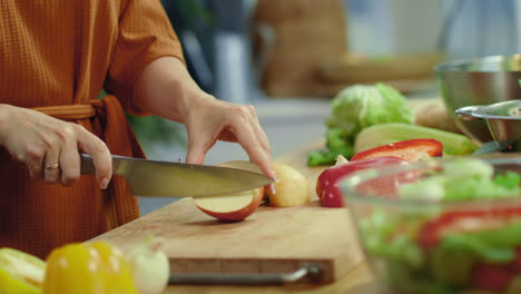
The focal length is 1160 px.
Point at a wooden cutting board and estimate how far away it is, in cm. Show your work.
Location: (249, 238)
Edge pixels: (98, 236), (356, 241)
Size in the image = sqrt((356 - 98)**2 + (241 - 236)**2) = 258 px
Physical size ~ 27.6 cm
Depth = focal length * physical size / size in the image = 1160 * 27.6 / 258 = 124.1 cm
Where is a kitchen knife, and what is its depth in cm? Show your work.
Location: (178, 177)
Edge pixels: (82, 168), (272, 182)
Size in the image = sqrt((272 - 82)**2 + (182 - 168)**2) = 191 px
Physical size ~ 22.0 cm
Depth = focal length * physical size / size in the image = 1160 * 22.0 / 191 = 133.6 cm
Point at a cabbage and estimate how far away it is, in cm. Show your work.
Location: (359, 118)
Edge pixels: (307, 159), (397, 91)
Size in the image = sqrt((397 - 307)**2 + (159 - 91)**2) = 113 px
Physical size ~ 17.8 cm
Depth = focal length * physical size / size in the image = 1160 * 17.8 / 113 = 182.7 cm
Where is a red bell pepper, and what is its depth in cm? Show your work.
Location: (341, 172)
Edge pixels: (316, 194), (396, 157)
Size in the image = sqrt((396 - 316)**2 + (194 - 157)**2) = 88 px
Physical size ~ 10.4 cm
Depth = focal length * physical size / size in the image = 1160 * 10.4 / 88 = 137.1 cm
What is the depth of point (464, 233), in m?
0.962
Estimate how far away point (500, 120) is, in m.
1.435
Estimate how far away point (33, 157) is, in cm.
131.8
